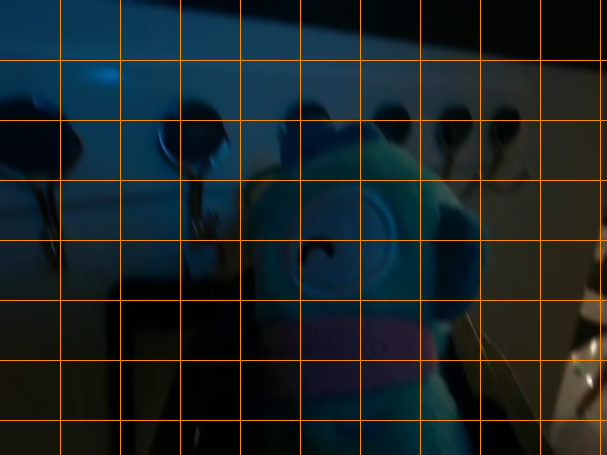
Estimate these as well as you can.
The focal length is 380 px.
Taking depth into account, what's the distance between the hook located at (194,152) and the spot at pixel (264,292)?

6.3cm.

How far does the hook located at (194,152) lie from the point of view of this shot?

12.2cm.

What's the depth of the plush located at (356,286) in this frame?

7.2cm.

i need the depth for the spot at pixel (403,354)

6.7cm.

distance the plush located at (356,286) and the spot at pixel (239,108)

8.2cm.

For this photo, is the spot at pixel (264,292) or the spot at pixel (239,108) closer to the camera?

The spot at pixel (264,292).

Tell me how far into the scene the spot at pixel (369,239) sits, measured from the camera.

7.3cm.

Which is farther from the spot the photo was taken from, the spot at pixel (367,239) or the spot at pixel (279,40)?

The spot at pixel (279,40).

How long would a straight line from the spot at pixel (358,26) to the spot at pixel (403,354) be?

13.3cm.

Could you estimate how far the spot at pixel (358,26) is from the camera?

15.1cm.

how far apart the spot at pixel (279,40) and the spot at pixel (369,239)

9.3cm.

